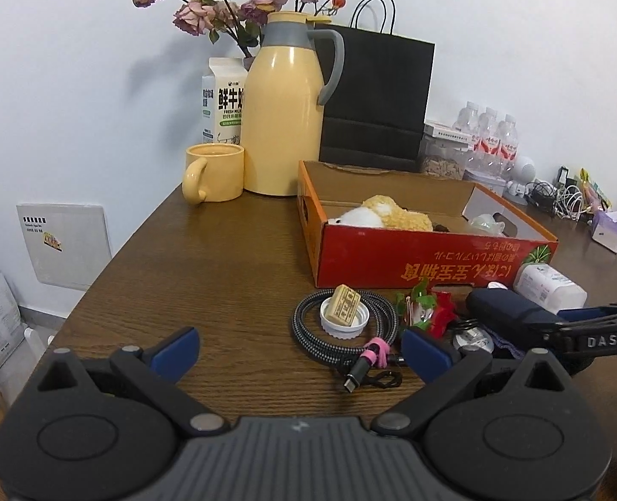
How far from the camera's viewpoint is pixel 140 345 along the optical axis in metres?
0.222

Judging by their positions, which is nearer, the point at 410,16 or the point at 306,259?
the point at 306,259

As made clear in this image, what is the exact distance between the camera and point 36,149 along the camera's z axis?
684 millimetres

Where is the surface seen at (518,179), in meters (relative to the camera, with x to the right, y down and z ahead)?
(0.582, -0.195, 0.726)

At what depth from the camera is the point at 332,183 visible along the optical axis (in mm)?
494

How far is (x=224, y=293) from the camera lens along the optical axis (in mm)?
295

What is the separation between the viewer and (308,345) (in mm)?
234

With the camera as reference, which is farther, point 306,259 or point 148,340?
point 306,259

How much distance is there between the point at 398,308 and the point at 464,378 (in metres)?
0.197

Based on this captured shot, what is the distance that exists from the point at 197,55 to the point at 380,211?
1.950 ft

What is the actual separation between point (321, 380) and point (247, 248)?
0.199m

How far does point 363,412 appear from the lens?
0.197 m

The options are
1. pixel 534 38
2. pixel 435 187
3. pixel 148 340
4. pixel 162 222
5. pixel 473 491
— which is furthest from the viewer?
pixel 534 38

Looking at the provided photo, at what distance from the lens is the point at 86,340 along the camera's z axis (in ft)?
0.697

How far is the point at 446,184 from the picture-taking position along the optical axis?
51.5cm

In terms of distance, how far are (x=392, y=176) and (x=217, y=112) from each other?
330 millimetres

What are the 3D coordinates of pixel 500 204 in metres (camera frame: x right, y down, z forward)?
(0.317, -0.076, 0.454)

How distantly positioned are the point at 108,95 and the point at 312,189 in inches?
27.12

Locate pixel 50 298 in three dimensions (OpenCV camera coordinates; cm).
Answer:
(-102.6, 19.1, 95.4)

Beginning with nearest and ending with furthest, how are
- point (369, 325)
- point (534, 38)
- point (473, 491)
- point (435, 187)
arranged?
point (473, 491) → point (369, 325) → point (435, 187) → point (534, 38)

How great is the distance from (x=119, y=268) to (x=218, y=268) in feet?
0.374

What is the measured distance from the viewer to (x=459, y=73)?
25.30 inches

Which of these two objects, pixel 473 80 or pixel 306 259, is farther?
pixel 473 80
